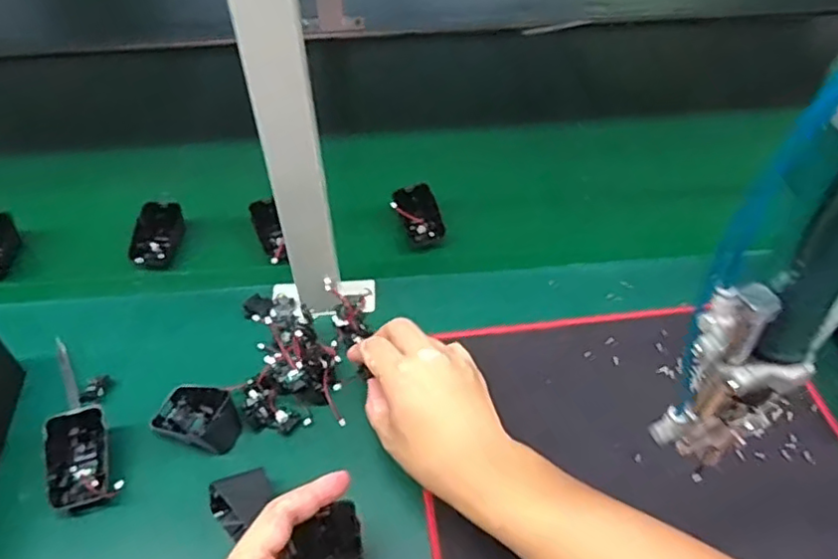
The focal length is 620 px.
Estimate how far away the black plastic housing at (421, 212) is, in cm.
67.8
